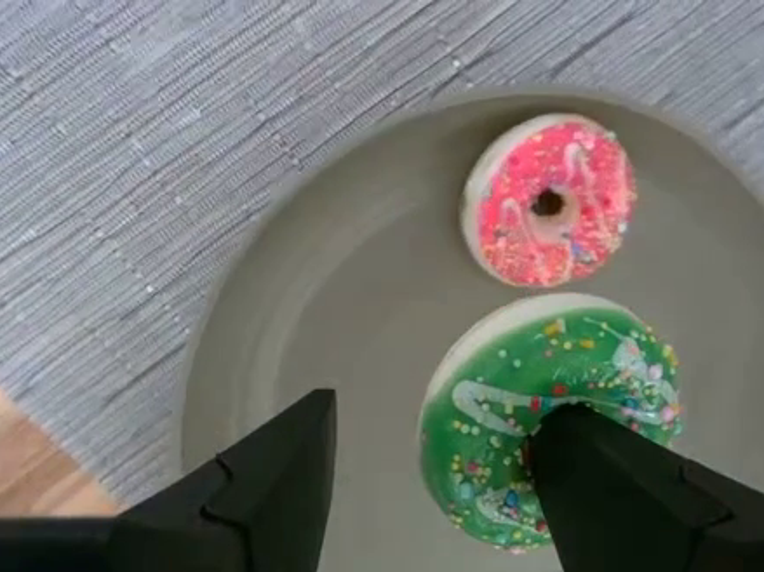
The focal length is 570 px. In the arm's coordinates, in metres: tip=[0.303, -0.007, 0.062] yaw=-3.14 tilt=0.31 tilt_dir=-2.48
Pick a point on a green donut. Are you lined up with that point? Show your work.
Green donut: at (608, 374)
Where the gripper would land: (437, 416)
Error right in the image ~ 0.025 m
Error up in the image ~ 0.011 m
Image right, in the arm's axes = (cos(yaw), sin(yaw)) = (cos(-3.14), sin(-3.14)) = (-1.000, -0.002)
Image up, in the arm's axes = (-sin(yaw), cos(yaw)) = (0.002, -1.000)
Move = error right * image right + error up * image up = 0.025 * (-1.000, -0.002) + 0.011 * (0.002, -1.000) = (-0.025, -0.011) m
Target = tip + move = (0.303, -0.007) + (-0.025, -0.011) = (0.278, -0.018) m
Length of the move = sqrt((-0.025)**2 + (-0.011)**2) = 0.027 m
Lined up (within 0.02 m)? 0.027 >= 0.02, so no
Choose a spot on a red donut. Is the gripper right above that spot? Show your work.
Red donut: at (552, 202)
Where the gripper would land: (437, 416)
Error right in the image ~ 0.049 m
Error up in the image ~ 0.043 m
Image right, in the arm's axes = (cos(yaw), sin(yaw)) = (cos(-3.14), sin(-3.14)) = (-1.000, -0.002)
Image up, in the arm's axes = (-sin(yaw), cos(yaw)) = (0.002, -1.000)
Move = error right * image right + error up * image up = 0.049 * (-1.000, -0.002) + 0.043 * (0.002, -1.000) = (-0.049, -0.043) m
Target = tip + move = (0.303, -0.007) + (-0.049, -0.043) = (0.254, -0.050) m
Length of the move = sqrt((-0.049)**2 + (-0.043)**2) = 0.065 m
Lined up (within 0.02 m)? 0.065 >= 0.02, so no
